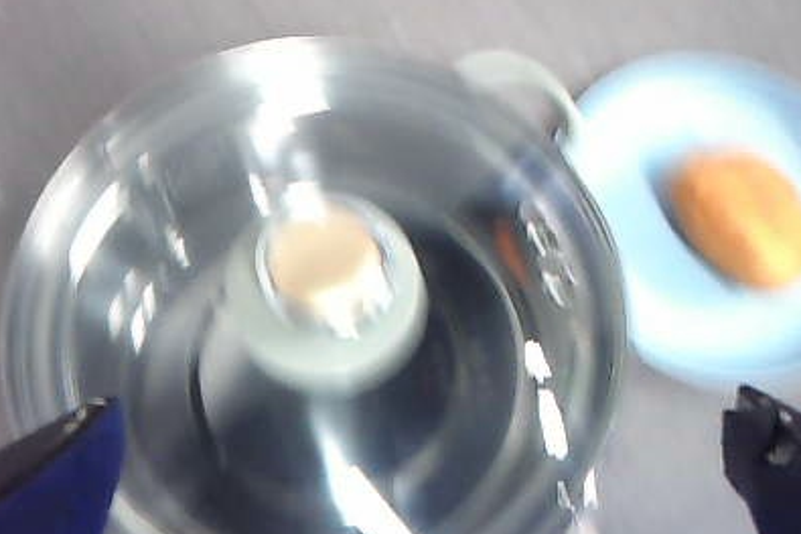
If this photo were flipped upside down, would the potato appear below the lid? yes
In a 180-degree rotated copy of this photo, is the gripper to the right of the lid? no
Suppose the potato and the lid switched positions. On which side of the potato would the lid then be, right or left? right
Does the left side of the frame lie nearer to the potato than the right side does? no
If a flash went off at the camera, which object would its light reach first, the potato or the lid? the lid
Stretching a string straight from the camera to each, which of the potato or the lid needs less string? the lid
